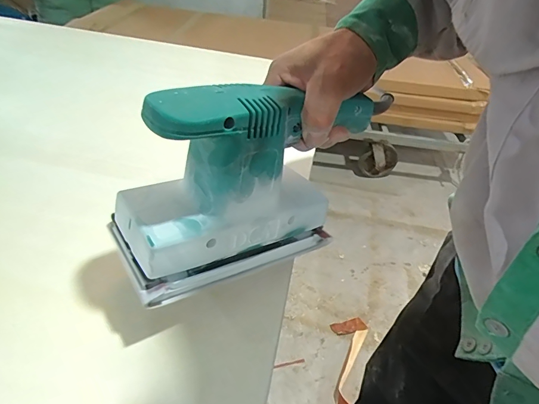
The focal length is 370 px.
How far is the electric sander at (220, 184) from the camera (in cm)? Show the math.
Endpoints: (171, 88), (171, 302)
Real size ~ 18.3 cm
Size in the image = 302 - 88 = 214 px
Depth = focal length * real size / size in the image = 370 * 18.3 / 214 = 31.6 cm
